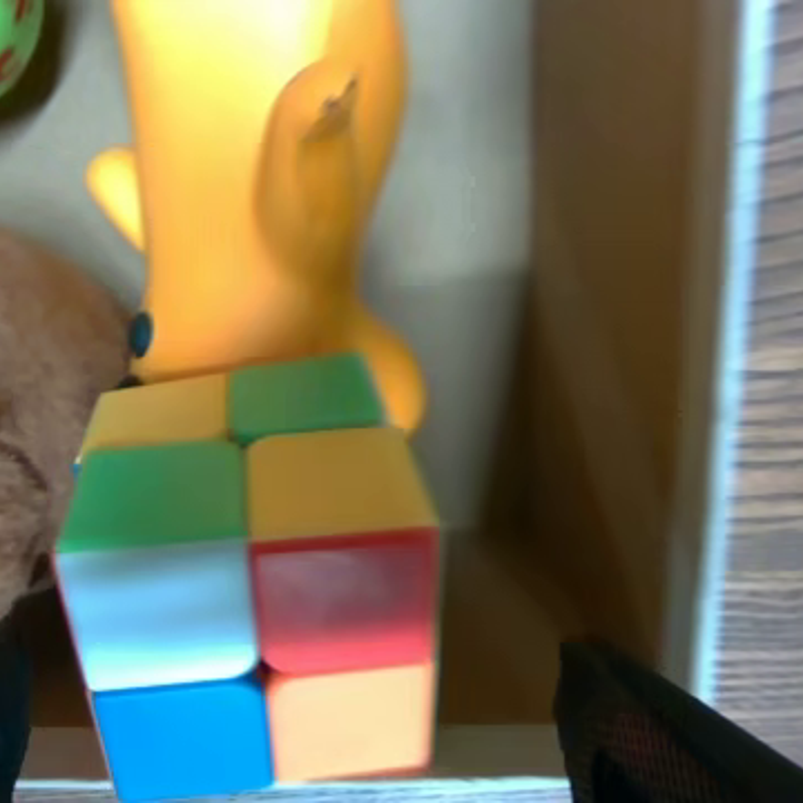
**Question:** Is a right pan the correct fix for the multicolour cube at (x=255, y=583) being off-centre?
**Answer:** no

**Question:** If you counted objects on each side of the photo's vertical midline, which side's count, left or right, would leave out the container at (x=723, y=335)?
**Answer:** left

